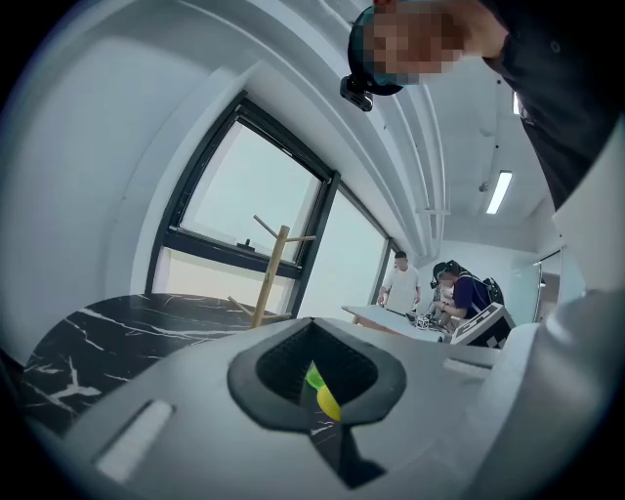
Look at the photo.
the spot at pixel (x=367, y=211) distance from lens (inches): 67.1
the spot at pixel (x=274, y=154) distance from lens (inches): 35.0
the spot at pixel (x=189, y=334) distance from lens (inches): 11.1
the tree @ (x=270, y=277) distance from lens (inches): 12.2
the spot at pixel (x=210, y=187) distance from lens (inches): 27.1
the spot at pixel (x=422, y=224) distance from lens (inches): 77.2
